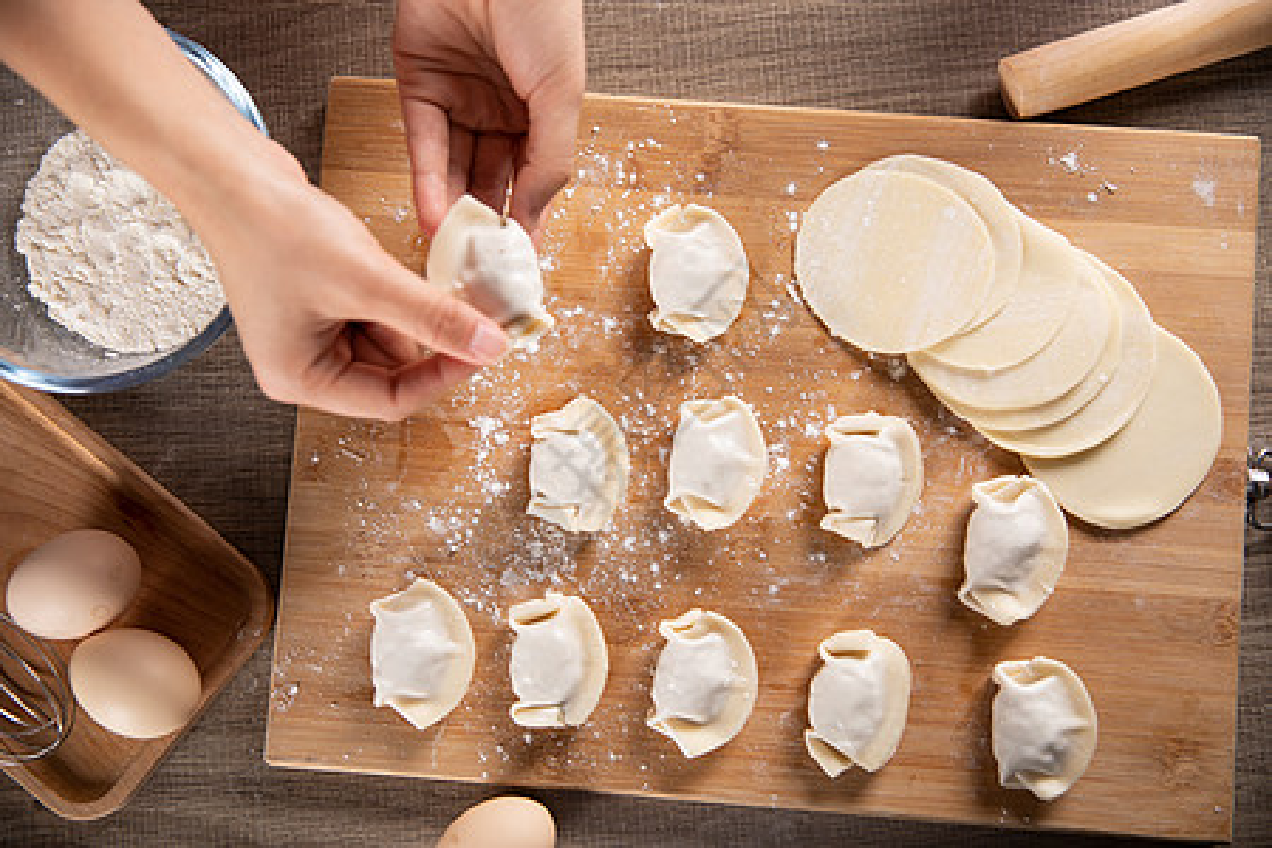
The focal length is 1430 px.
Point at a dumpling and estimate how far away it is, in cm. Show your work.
Pixel: (702, 682)
Edges: (696, 756), (708, 611)
Size in the image = √((708 - 696)² + (756 - 611)²) = 145 px
Actual size ≈ 6.4 cm
Distance from the camera = focal length × actual size / size in the image = 1430 × 6.4 / 145 = 63.1 cm
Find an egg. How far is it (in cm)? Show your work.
Pixel: (134, 682)
Edges: (72, 660), (196, 702)
Size in the image = √((196 - 72)² + (702 - 660)²) = 131 px
Actual size ≈ 5.7 cm
Distance from the camera = focal length × actual size / size in the image = 1430 × 5.7 / 131 = 62.2 cm
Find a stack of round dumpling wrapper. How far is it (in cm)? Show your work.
Pixel: (1016, 337)
Edges: (818, 196), (1202, 479)
Size in the image = √((1202 - 818)² + (479 - 196)²) = 477 px
Actual size ≈ 21.3 cm
Distance from the camera = focal length × actual size / size in the image = 1430 × 21.3 / 477 = 63.9 cm
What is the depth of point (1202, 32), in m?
0.65
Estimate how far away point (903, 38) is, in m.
0.68
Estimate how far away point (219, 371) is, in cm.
67.9
